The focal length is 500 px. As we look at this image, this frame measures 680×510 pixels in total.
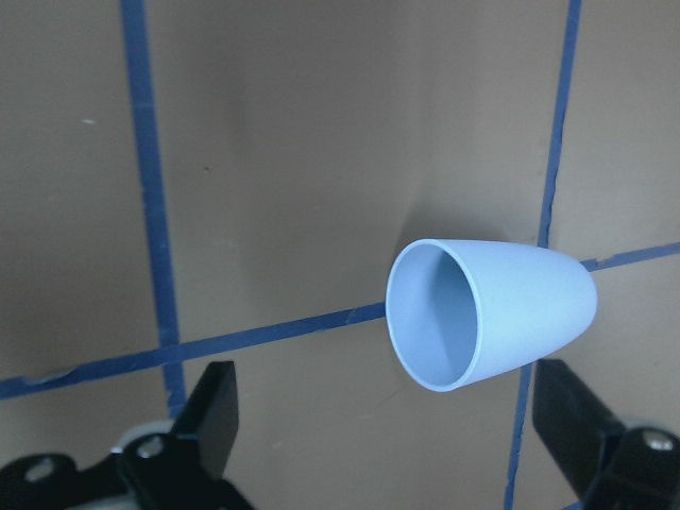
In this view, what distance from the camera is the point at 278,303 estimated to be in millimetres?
266

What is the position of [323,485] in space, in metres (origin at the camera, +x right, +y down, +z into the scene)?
(-0.016, 0.147, 0.314)

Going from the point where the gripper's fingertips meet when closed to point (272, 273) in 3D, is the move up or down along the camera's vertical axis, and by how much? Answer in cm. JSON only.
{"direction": "up", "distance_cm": 2.8}

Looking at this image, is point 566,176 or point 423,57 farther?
point 566,176

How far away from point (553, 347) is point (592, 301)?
0.139 ft

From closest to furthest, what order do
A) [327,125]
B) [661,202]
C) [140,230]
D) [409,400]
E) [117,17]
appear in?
[117,17]
[140,230]
[327,125]
[409,400]
[661,202]

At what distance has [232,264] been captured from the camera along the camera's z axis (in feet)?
0.82

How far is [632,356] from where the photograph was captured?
41.1 cm

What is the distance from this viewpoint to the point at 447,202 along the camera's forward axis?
11.51 inches

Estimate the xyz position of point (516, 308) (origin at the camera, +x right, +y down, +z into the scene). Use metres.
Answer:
(0.082, 0.027, 0.242)

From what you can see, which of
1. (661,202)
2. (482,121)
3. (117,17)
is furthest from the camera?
(661,202)

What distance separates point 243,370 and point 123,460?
0.574ft

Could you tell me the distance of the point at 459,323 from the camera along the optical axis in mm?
292

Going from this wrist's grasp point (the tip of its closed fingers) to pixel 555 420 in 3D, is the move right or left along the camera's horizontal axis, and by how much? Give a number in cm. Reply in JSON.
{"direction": "right", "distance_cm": 4.2}

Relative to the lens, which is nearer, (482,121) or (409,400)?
(482,121)

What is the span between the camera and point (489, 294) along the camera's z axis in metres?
0.23

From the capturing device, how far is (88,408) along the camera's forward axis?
240 millimetres

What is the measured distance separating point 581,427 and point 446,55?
21.0 cm

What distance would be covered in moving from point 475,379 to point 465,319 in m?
0.05

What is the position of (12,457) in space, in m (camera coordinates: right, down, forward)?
(-0.158, 0.096, 0.232)

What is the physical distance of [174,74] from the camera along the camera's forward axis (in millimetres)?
216

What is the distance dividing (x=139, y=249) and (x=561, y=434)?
18.9 centimetres

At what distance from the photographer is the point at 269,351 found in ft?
0.89

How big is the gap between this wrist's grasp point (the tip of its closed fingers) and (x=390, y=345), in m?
0.15

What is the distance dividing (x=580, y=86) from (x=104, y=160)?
0.27 metres

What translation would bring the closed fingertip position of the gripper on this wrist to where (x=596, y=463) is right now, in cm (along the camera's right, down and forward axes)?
(4.2, 0.7, -5.2)
